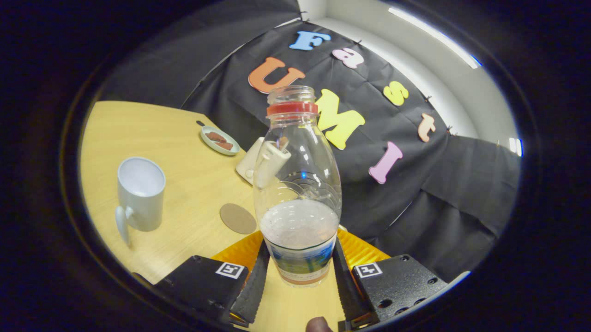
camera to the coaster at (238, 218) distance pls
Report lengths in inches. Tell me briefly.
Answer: Around 13.6 in.
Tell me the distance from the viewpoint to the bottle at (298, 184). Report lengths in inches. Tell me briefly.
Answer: Estimated at 3.3 in.
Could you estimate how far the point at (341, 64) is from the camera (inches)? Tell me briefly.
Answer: Estimated at 30.7 in.
